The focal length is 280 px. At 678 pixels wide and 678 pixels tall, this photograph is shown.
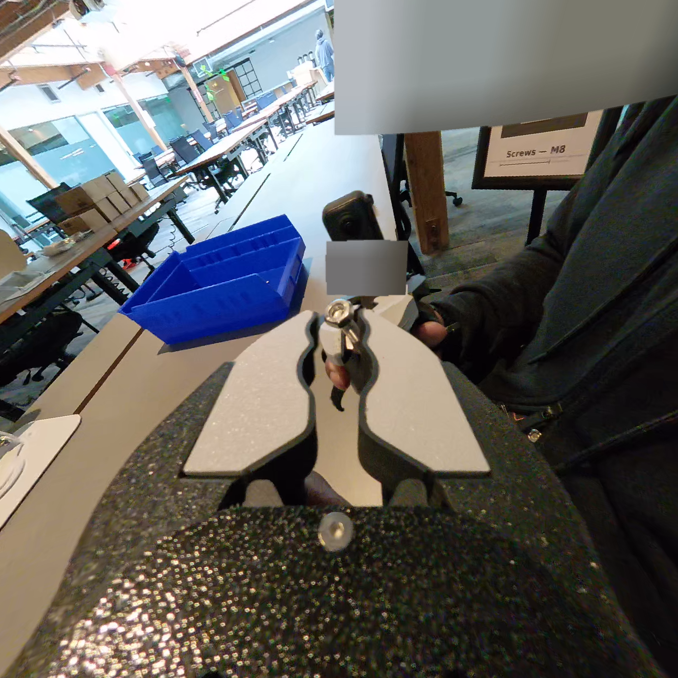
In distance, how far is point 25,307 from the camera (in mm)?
1551

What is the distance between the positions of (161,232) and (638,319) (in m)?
5.591

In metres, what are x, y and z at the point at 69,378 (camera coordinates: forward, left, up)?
(0.599, 0.567, -0.082)

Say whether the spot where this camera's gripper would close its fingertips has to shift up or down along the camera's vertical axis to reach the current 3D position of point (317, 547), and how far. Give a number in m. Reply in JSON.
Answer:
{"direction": "down", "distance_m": 0.045}

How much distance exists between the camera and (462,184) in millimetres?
2400

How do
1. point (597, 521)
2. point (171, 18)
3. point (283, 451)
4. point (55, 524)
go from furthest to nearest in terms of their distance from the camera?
point (171, 18) → point (55, 524) → point (597, 521) → point (283, 451)

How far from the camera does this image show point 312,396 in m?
0.082

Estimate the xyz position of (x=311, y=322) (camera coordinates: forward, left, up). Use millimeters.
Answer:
(117, 11, 7)

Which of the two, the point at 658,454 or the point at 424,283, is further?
the point at 424,283

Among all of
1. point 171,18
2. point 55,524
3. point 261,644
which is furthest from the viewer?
point 171,18

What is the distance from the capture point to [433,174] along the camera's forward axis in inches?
60.79

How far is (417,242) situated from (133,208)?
7.879 feet

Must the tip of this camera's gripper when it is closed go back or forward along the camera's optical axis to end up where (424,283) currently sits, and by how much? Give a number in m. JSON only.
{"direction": "forward", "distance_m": 0.059}

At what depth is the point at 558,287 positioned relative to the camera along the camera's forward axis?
232 millimetres

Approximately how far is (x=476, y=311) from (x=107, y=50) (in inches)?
309.07

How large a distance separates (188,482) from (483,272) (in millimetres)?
1762

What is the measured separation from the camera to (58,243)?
194.8 centimetres

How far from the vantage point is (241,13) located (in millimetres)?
4756

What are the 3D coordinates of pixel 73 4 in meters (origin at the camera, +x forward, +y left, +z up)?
(3.901, 3.644, 4.583)

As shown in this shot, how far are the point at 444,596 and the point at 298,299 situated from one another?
505 mm

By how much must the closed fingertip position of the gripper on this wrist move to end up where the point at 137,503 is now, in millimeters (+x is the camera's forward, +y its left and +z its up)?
(-87, 40, -43)

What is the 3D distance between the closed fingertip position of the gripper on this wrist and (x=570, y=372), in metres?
0.170

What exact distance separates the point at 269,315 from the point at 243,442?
17.22 inches

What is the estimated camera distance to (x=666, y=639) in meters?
0.137

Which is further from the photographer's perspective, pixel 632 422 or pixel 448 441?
pixel 632 422

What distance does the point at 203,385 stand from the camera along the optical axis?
86mm

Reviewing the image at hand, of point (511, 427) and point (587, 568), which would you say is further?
point (511, 427)
